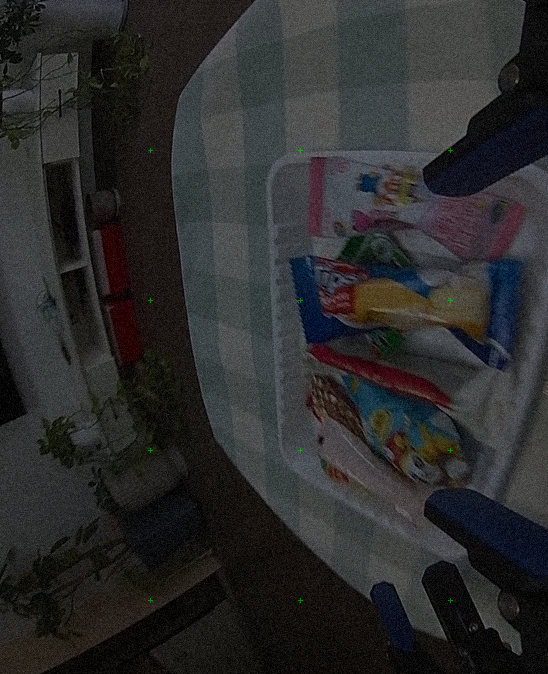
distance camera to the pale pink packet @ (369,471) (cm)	26.8
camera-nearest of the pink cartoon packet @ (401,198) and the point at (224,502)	pink cartoon packet @ (401,198)
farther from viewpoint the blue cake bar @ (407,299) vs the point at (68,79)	point at (68,79)
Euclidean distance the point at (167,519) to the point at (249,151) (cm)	236.8
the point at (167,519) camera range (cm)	217.9
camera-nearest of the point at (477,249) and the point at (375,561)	point at (477,249)
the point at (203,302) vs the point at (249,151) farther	point at (203,302)
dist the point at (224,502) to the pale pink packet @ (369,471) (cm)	196.5
